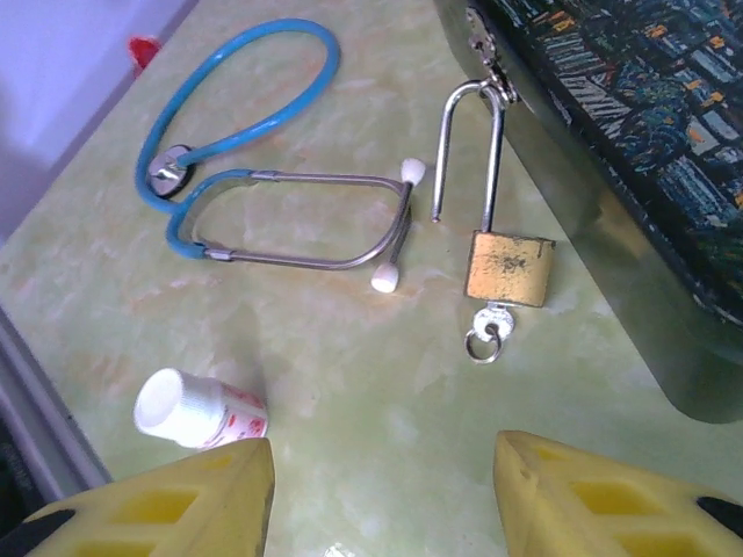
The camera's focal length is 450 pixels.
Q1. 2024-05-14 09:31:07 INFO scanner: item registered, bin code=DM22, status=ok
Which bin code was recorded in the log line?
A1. The recorded bin code is DM22.

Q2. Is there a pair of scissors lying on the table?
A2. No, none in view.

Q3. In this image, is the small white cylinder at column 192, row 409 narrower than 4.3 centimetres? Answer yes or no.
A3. yes

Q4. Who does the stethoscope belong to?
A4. Can't tell from the photo.

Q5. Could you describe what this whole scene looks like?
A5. Several items rest on a pale green, marbled surface: a stethoscope with blue tubing, a small white bottle with red print, and an open brass-coloured padlock with a key in it. A dark metal tin with a painted lid fills the upper right corner. Two yellow gripper fingers reach in from the bottom edge.

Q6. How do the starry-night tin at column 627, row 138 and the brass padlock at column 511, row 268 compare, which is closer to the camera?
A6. the starry-night tin

